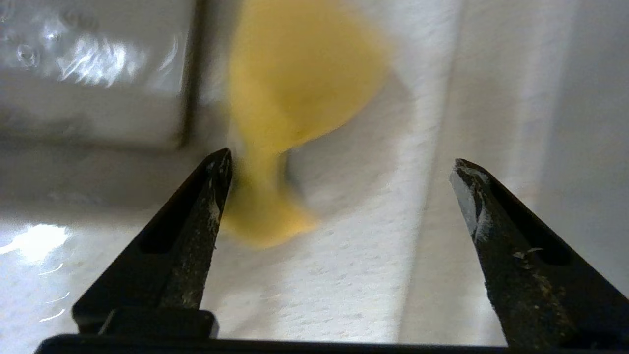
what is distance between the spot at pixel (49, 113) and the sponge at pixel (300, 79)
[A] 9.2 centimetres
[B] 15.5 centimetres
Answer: [A]
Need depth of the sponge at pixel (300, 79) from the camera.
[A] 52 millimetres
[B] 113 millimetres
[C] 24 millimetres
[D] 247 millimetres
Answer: [B]
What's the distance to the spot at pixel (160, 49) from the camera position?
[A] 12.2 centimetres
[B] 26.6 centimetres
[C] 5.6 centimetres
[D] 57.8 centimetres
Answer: [A]
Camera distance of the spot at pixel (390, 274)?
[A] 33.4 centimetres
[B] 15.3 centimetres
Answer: [B]
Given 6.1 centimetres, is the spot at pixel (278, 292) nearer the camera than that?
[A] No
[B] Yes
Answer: [A]
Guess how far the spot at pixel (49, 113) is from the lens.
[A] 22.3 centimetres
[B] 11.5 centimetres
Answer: [B]
